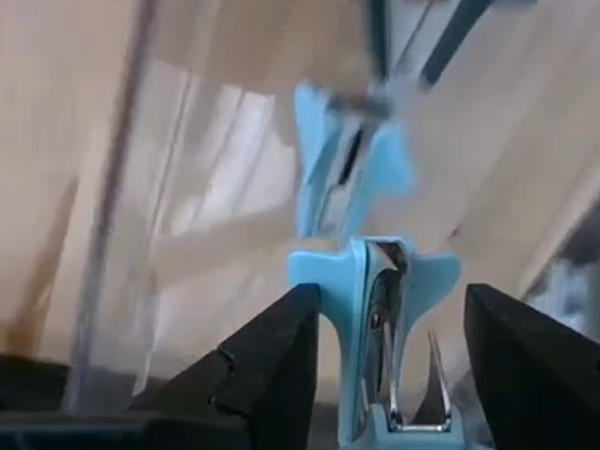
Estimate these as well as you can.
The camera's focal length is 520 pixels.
the spot at pixel <567, 441> depth - 63 millimeters.
the spot at pixel <259, 237> depth - 189 millimeters.
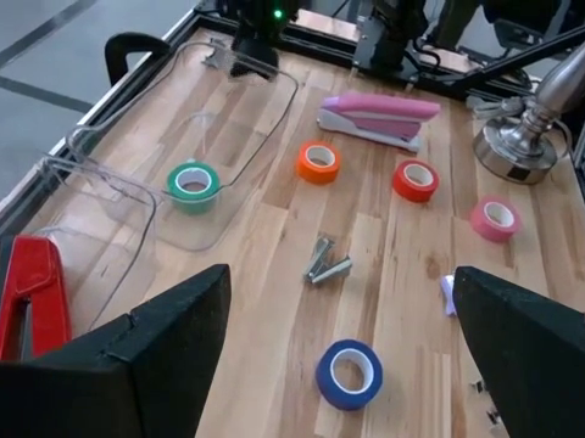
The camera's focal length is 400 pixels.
the spot at pixel <111, 214> depth - 475 millimeters.
the spot at pixel <500, 78> depth - 745 millimeters.
